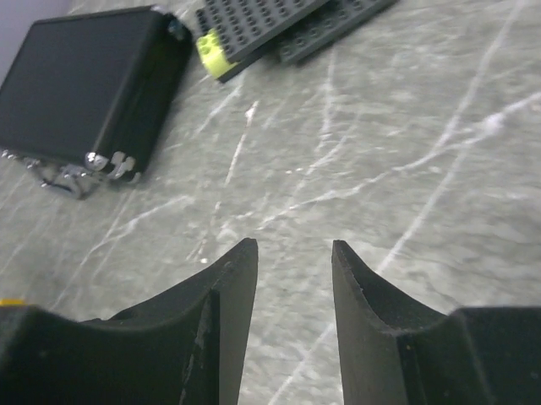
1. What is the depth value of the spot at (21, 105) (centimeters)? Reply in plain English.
51.8 centimeters.
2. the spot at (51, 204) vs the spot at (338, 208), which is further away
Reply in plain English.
The spot at (51, 204), it's more distant.
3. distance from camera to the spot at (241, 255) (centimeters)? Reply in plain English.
12.1 centimeters from the camera.
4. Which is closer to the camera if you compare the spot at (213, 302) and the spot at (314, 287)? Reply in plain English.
The spot at (213, 302) is closer.
